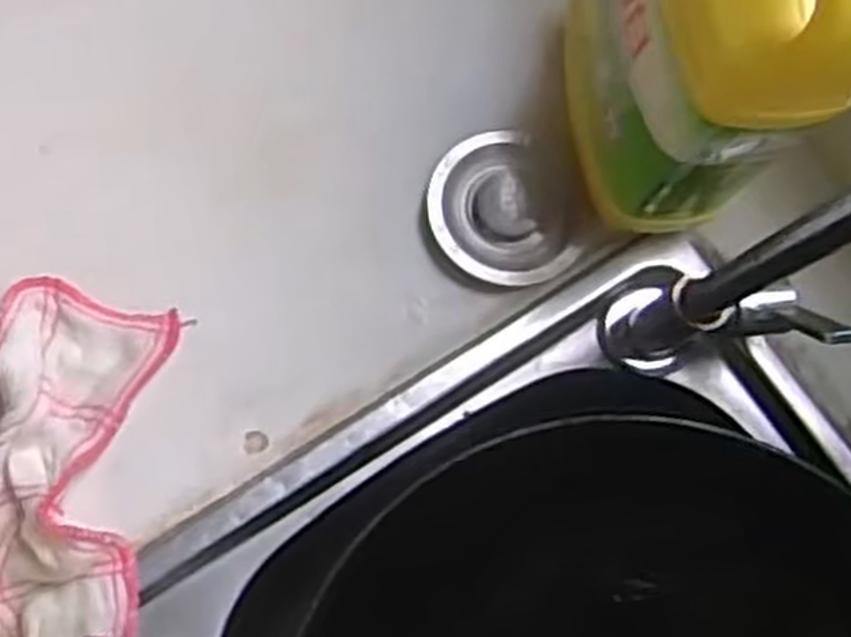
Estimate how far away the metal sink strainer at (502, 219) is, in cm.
55.4
